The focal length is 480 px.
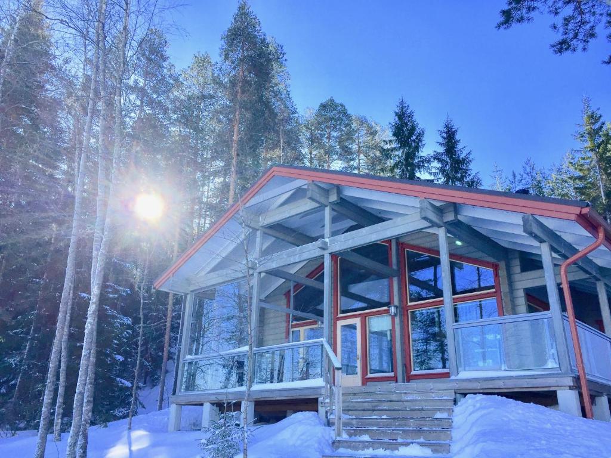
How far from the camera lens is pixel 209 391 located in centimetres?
1062

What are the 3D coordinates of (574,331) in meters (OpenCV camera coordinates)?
(3.66, 1.40, 6.45)

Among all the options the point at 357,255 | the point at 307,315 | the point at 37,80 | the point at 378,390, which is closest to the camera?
the point at 378,390

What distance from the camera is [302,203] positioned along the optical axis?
1003 centimetres

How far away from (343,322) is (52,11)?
8906mm

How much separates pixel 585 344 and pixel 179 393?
8.64 m

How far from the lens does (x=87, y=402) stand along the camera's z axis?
28.2 feet

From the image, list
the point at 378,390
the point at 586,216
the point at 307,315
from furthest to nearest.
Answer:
the point at 307,315
the point at 378,390
the point at 586,216

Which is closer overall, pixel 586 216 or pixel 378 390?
pixel 586 216

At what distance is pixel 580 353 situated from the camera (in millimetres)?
6266

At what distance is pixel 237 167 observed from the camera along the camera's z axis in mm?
19844

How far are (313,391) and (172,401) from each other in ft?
15.9

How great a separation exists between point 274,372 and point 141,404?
36.9 ft

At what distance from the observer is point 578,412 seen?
231 inches

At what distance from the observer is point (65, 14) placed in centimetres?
905

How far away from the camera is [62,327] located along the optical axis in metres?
12.0

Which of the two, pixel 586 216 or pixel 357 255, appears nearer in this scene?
pixel 586 216

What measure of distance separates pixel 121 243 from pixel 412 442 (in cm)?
1804

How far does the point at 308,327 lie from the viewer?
40.3 ft

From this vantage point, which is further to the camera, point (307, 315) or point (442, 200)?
point (307, 315)

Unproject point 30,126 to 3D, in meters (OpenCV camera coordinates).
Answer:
(-10.41, -3.89, 17.95)

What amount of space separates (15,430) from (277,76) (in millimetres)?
18643

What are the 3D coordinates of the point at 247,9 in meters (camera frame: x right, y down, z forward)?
(-2.61, -9.97, 21.53)
